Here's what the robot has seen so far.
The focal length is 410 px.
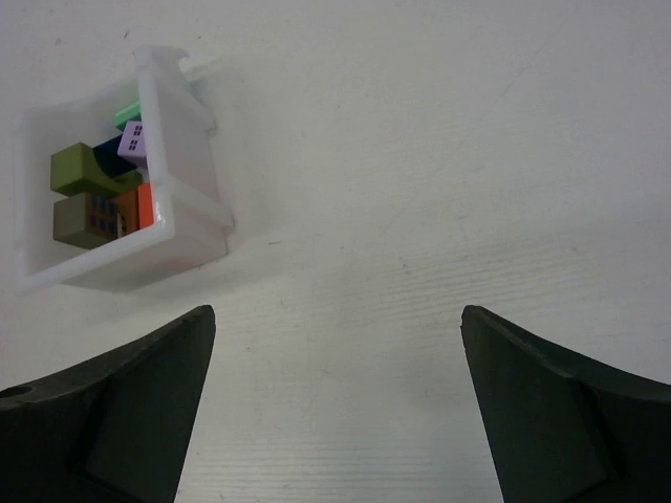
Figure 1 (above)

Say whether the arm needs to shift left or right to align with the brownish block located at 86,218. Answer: left
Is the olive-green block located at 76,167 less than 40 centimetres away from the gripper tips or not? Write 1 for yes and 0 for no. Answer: 1
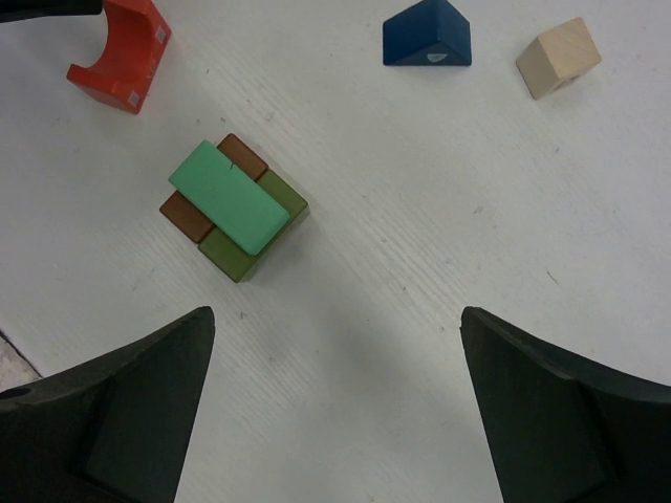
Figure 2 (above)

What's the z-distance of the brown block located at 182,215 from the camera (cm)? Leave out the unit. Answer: 22.5
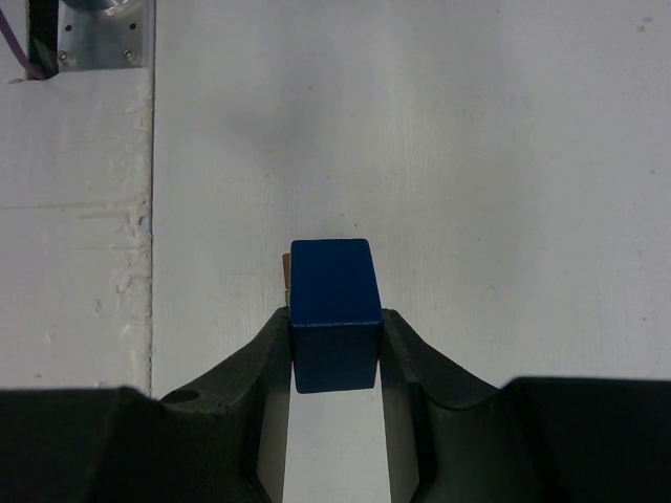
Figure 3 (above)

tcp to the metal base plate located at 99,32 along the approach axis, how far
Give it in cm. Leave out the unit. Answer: 32.1
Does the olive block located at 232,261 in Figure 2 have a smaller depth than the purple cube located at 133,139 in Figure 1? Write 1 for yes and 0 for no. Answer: 1
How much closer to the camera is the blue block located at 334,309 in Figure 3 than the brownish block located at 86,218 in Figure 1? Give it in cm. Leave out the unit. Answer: 14.8
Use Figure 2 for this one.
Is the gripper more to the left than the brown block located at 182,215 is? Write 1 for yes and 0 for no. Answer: 0
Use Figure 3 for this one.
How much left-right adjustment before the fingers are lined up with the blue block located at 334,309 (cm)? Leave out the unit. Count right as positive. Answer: -0.2
